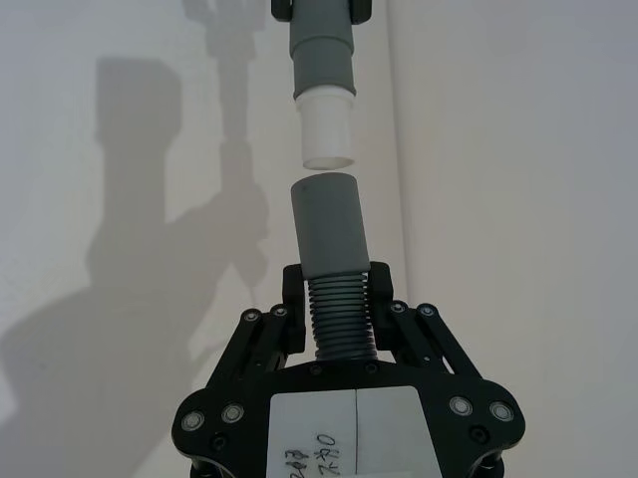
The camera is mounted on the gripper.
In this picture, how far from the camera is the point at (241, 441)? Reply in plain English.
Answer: The point at (241, 441) is at a depth of 96 mm.
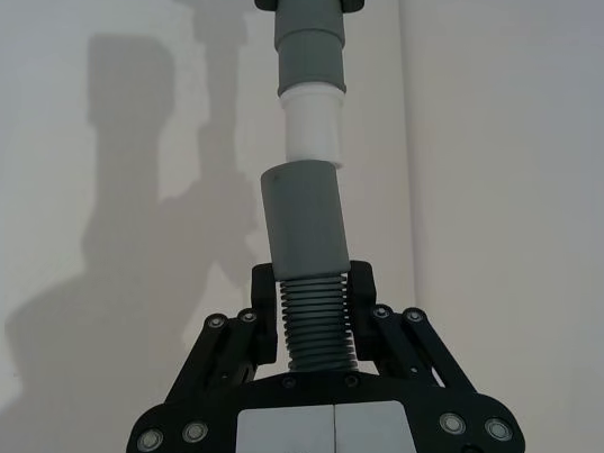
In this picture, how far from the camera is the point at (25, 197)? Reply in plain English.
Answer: The point at (25, 197) is at a depth of 210 mm.
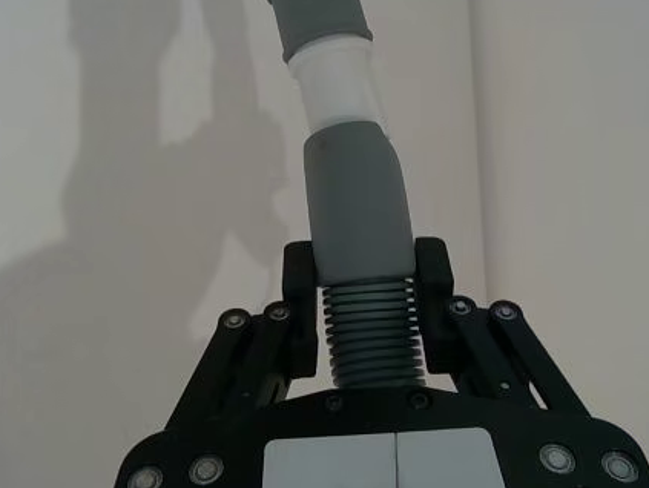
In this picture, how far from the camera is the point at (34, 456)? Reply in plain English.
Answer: The point at (34, 456) is at a depth of 235 mm.
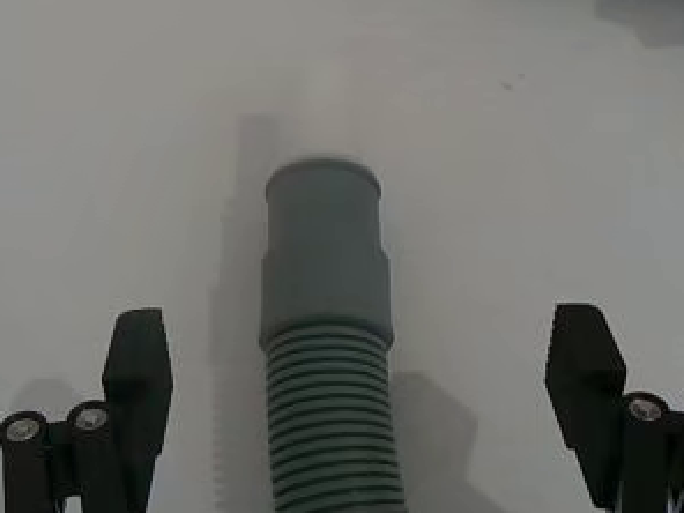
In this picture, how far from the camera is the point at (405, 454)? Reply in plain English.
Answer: The point at (405, 454) is at a depth of 203 mm.
